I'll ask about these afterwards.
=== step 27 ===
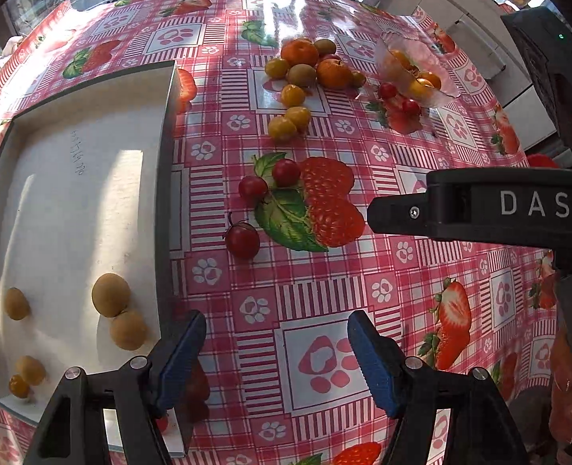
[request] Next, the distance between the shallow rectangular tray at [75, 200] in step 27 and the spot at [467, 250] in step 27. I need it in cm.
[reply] 37.3 cm.
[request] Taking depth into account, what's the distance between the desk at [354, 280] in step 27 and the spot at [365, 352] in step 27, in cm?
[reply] 9.3 cm.
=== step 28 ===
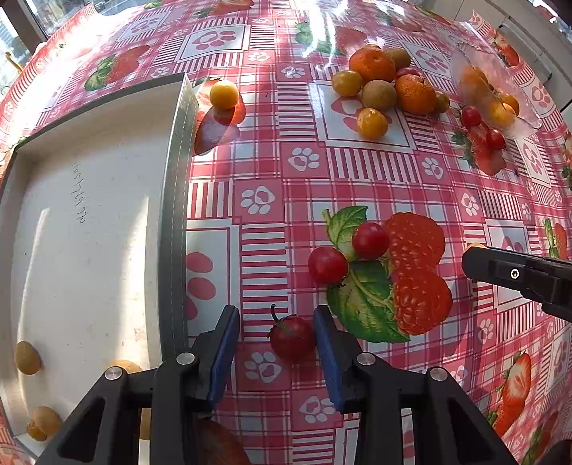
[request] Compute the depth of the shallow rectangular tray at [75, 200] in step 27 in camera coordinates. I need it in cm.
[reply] 14.2 cm.
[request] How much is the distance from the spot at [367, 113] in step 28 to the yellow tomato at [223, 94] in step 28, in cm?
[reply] 9.9 cm.
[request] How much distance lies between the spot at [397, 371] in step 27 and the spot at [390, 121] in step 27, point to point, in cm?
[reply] 25.0 cm.
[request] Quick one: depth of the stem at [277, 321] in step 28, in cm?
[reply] 12.2 cm.
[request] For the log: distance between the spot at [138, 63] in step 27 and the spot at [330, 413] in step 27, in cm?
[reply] 39.6 cm.
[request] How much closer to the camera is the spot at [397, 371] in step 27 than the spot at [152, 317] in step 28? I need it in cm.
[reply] 4.9 cm.
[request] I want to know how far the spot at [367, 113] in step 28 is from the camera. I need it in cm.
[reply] 14.5 cm.
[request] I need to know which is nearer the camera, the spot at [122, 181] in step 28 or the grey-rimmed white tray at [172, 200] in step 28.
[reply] The grey-rimmed white tray at [172, 200] in step 28.
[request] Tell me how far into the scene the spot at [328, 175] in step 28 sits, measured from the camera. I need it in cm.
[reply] 15.0 cm.
